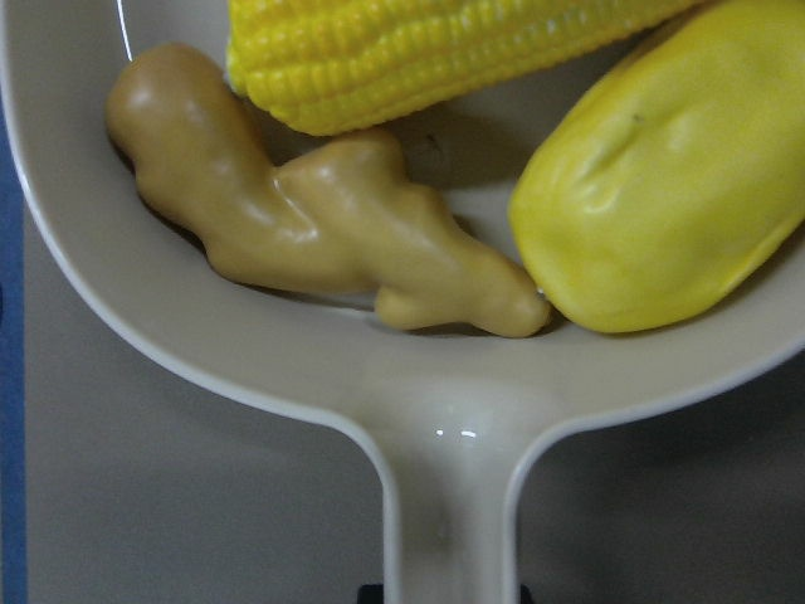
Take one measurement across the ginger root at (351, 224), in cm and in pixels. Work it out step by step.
Actual span ≈ 13.1 cm
Endpoints: (106, 118), (549, 310)
Apparent span = √((549 − 106)² + (310 − 118)²) = 483 px
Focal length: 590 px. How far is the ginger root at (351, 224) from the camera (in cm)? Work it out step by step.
Depth = focal length × actual span / apparent span = 590 × 13.1 / 483 = 16.0 cm
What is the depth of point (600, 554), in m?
0.19
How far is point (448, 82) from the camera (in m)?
0.14
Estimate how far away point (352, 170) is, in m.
0.15
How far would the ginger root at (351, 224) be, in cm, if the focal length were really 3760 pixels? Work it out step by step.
Depth = focal length × actual span / apparent span = 3760 × 13.1 / 483 = 102.0 cm
